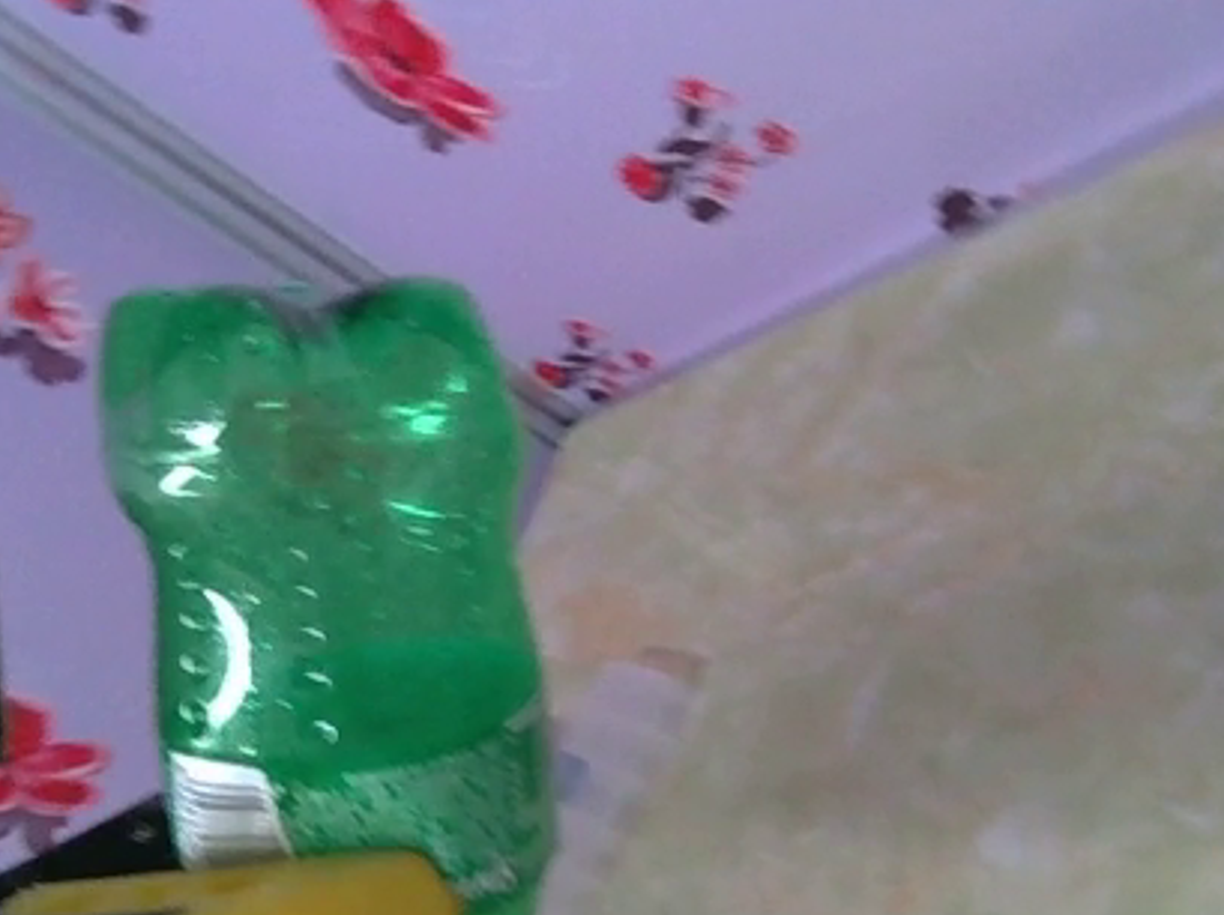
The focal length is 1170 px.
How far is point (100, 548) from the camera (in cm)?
71.7
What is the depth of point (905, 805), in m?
0.419
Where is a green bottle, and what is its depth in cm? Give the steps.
Location: (330, 602)
Opposite edges: (161, 729), (539, 691)
Size in the image = sqrt((539 - 161)^2 + (729 - 691)^2) = 380 px
Real size: about 5.7 cm
Depth = focal length * real size / size in the image = 1170 * 5.7 / 380 = 17.6 cm
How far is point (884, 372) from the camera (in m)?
0.566
